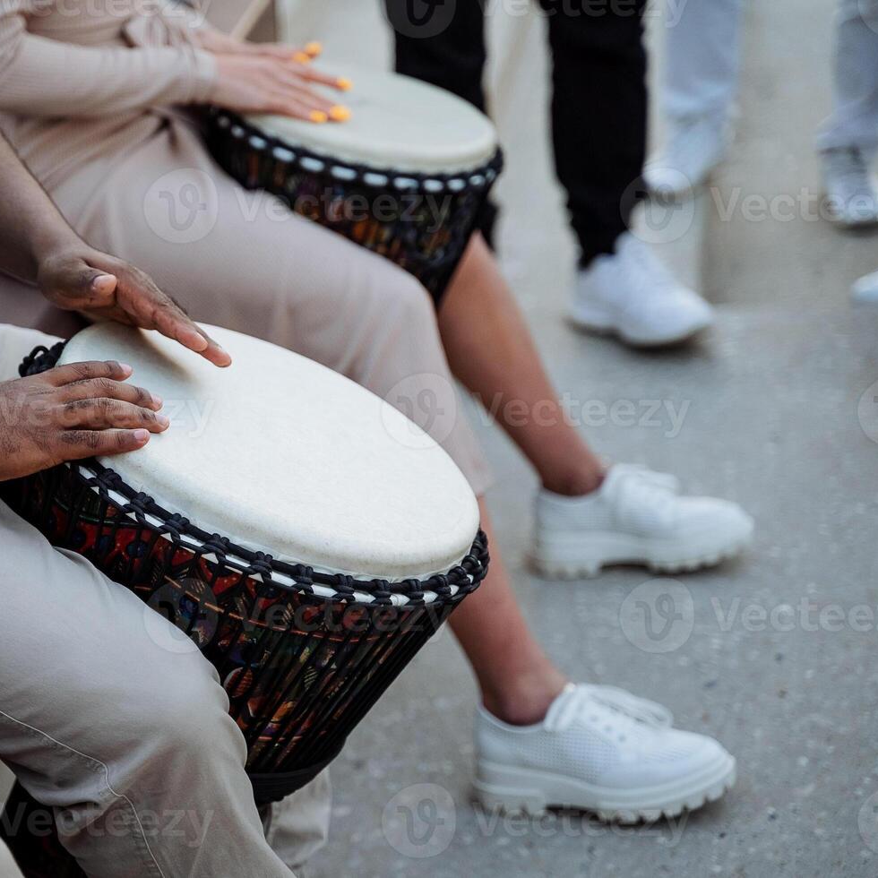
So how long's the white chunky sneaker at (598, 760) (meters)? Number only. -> 0.24
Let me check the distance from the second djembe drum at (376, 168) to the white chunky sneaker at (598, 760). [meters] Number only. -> 0.60
